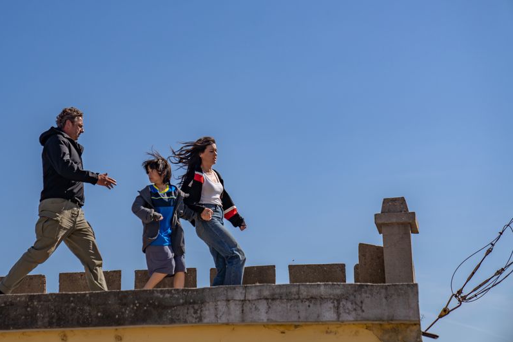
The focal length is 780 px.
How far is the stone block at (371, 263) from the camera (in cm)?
736.7
